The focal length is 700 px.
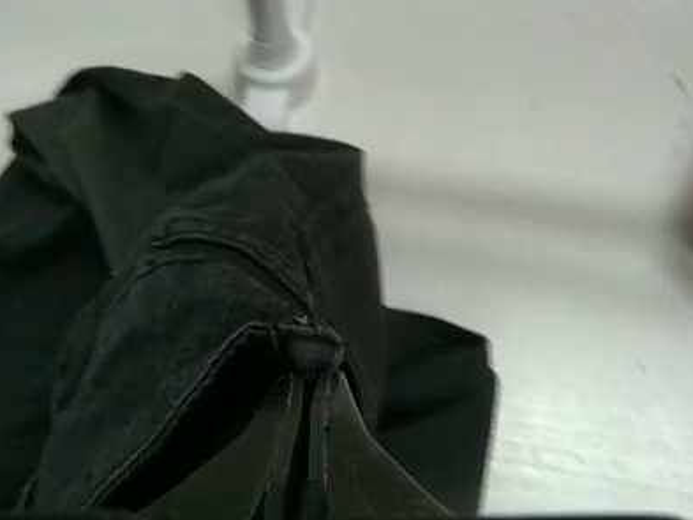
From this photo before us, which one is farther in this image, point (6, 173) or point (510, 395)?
point (6, 173)

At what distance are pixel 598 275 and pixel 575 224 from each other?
0.120ft

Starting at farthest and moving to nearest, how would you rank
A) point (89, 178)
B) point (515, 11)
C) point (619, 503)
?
point (515, 11), point (89, 178), point (619, 503)

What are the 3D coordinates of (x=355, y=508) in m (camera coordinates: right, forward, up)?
(0.001, 0.077, -0.028)

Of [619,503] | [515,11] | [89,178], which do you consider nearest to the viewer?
[619,503]

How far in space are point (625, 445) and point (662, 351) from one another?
59 mm

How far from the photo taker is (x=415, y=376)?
37.8cm

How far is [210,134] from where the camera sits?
0.42 m

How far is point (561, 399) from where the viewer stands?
1.238 ft

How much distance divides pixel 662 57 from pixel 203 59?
32.5 cm

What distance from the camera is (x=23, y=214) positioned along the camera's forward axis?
460 mm

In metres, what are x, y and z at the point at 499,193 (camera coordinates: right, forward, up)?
(0.097, 0.444, 0.042)

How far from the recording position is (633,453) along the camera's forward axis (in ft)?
1.18

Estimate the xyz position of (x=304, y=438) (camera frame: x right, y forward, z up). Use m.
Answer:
(-0.006, 0.105, -0.027)

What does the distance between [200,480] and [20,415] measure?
355mm

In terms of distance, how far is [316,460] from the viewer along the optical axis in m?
0.10

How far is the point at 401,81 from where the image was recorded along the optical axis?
496 millimetres

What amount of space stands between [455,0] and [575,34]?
0.301 ft

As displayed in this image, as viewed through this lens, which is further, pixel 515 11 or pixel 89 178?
pixel 515 11

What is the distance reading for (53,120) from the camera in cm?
46.1

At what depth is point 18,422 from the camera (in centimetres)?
39.1

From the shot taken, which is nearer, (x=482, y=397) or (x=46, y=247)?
(x=482, y=397)

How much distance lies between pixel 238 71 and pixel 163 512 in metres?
0.43
